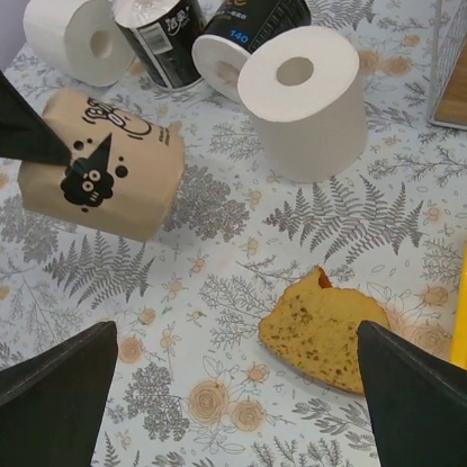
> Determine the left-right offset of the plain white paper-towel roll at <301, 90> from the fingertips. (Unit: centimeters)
right 5.4 cm
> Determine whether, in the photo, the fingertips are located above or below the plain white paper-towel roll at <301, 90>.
below
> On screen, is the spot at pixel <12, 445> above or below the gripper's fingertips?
below
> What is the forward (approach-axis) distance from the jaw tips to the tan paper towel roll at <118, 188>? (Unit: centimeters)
about 19.6 cm
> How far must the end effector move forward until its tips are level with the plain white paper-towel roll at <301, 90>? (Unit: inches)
about 11.6 in
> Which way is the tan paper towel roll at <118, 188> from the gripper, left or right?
left
